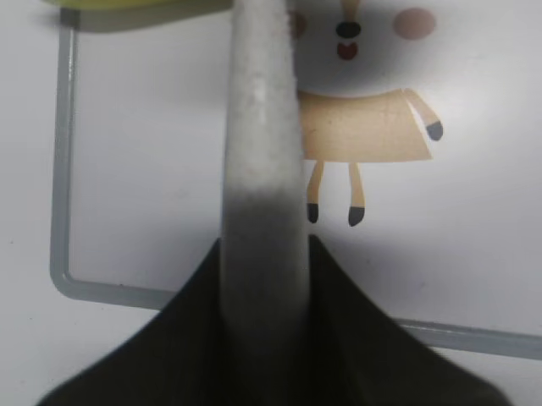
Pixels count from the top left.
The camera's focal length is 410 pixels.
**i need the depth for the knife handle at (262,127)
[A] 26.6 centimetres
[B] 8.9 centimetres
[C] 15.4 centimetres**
[B] 8.9 centimetres

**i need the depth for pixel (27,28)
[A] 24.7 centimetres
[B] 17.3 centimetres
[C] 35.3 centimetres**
[B] 17.3 centimetres

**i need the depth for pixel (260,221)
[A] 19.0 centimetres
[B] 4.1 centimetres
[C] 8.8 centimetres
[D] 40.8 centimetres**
[C] 8.8 centimetres

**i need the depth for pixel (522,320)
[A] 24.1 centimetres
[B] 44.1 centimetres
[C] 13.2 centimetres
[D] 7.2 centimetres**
[C] 13.2 centimetres

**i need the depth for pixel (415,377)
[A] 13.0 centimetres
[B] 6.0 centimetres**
[B] 6.0 centimetres

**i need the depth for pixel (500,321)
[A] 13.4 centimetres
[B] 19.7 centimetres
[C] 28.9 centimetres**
[A] 13.4 centimetres

